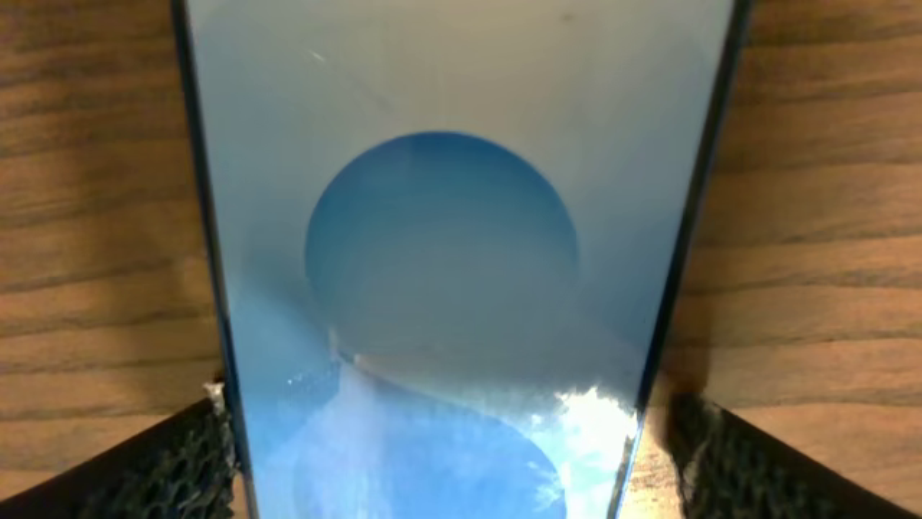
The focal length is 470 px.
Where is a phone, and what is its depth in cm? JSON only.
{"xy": [453, 146], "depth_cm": 7.2}
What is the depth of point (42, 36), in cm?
7.0
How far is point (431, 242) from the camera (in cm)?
7.8
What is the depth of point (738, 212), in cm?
7.9
